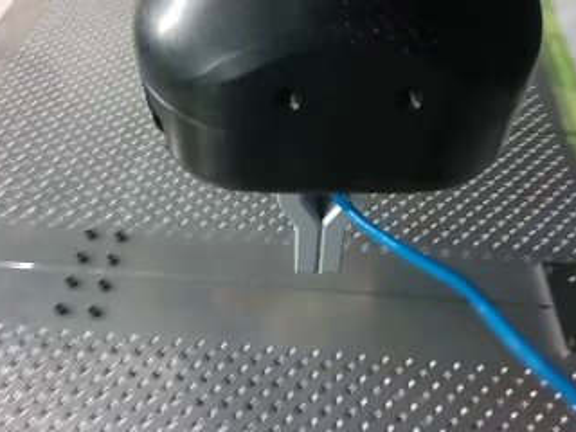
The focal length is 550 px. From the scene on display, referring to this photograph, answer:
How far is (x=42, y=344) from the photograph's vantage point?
0.466 meters

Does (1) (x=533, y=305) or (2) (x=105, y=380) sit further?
(1) (x=533, y=305)

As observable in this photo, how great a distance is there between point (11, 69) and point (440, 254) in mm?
605

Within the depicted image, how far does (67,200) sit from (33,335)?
0.164 metres

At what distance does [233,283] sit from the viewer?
1.690 ft

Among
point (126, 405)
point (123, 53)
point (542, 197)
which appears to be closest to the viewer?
point (126, 405)

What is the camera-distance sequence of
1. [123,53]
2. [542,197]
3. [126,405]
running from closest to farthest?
[126,405], [542,197], [123,53]

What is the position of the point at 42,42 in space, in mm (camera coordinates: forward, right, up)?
(784, -350, 247)

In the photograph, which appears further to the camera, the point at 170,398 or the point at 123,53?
the point at 123,53

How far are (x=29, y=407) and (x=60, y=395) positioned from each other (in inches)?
0.94

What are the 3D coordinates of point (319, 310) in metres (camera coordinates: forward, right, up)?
(0.498, 0.029, -0.086)

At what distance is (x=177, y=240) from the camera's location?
548 millimetres

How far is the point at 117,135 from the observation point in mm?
654

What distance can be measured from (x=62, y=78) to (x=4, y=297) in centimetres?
34.8

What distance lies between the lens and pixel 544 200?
0.603m

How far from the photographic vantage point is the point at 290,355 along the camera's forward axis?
0.467 meters

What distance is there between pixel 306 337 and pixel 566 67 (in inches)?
22.52

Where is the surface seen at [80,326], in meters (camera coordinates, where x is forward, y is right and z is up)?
(0.479, -0.184, -0.098)

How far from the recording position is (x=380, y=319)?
1.621 feet

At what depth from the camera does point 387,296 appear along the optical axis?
51.2 centimetres

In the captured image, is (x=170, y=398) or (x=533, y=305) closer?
(x=170, y=398)

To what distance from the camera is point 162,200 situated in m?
0.585

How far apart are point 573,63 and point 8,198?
2.479ft
